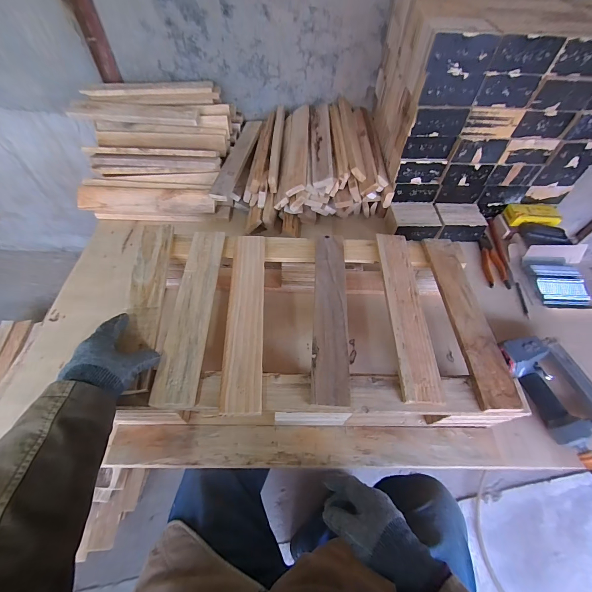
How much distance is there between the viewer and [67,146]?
3.433 ft

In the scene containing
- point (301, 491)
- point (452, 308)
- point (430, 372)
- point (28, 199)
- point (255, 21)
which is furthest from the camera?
point (28, 199)

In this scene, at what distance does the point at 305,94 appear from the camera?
91.0 centimetres

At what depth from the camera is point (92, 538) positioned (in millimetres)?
763

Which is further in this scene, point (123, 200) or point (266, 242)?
point (123, 200)

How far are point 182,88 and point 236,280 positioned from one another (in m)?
0.661

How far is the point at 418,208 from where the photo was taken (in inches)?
31.24

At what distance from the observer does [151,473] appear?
951 mm

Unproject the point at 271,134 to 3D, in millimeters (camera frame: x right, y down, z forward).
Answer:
(-68, -448, 835)

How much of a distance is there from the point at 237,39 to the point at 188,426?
959mm

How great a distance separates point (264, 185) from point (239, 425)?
0.539 metres

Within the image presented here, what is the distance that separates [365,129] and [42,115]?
103.1 centimetres

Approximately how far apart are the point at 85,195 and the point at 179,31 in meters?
0.497

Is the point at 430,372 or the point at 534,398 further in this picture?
the point at 534,398

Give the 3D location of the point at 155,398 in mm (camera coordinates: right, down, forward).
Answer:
(-195, 143, 417)

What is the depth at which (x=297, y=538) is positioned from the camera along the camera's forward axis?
0.876 m

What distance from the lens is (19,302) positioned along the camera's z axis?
1.350 metres

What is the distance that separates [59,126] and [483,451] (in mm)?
1460

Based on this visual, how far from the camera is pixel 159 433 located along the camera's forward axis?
500 mm

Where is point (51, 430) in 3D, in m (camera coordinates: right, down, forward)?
(-0.245, 0.135, 0.300)

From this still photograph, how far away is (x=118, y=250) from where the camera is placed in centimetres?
74.2

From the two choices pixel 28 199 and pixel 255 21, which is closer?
pixel 255 21

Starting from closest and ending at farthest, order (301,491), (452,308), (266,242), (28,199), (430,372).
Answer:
(430,372), (452,308), (266,242), (301,491), (28,199)
